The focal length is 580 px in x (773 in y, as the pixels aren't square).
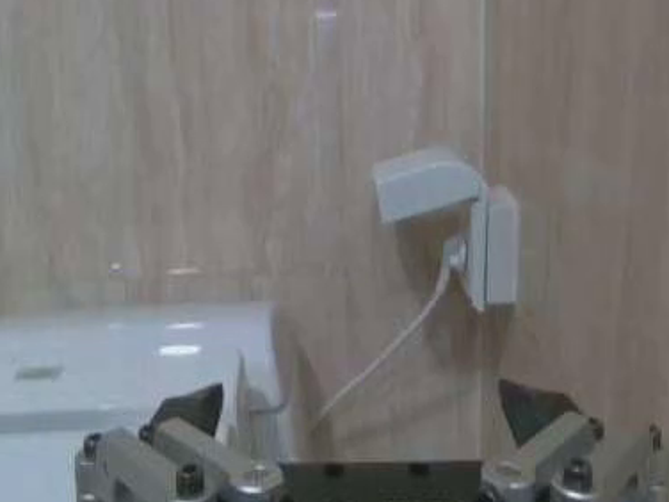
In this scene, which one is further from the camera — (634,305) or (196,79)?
(196,79)

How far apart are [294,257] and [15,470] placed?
0.398 meters

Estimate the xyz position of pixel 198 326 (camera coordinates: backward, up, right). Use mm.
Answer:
(-621, -60, -146)

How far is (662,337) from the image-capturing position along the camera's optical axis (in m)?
0.368

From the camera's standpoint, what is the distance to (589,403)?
0.472 metres

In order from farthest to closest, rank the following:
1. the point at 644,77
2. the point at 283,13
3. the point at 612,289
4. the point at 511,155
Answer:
the point at 283,13
the point at 511,155
the point at 612,289
the point at 644,77

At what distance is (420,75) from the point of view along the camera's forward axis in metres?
0.744

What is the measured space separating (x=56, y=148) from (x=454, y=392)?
58.7 cm

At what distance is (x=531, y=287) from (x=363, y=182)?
0.255m

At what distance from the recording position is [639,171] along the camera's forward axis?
1.281 feet

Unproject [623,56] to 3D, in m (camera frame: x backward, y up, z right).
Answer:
(-0.408, 0.106, 0.208)

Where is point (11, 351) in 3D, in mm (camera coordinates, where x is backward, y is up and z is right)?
(-576, -75, -322)

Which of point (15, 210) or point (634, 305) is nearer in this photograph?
point (634, 305)

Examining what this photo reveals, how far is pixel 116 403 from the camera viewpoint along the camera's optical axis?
50.8 cm

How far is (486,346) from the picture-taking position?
75.9 cm

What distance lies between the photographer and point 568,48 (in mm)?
496

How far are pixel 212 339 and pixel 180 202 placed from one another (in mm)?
221

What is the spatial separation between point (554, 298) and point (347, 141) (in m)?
0.320

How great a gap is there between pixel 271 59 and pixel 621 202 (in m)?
0.460

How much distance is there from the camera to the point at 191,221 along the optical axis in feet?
2.523

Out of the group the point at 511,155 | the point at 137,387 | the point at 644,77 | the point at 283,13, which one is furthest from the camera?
the point at 283,13

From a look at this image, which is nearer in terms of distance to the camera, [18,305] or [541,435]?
[541,435]

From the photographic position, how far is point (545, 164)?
0.550 m
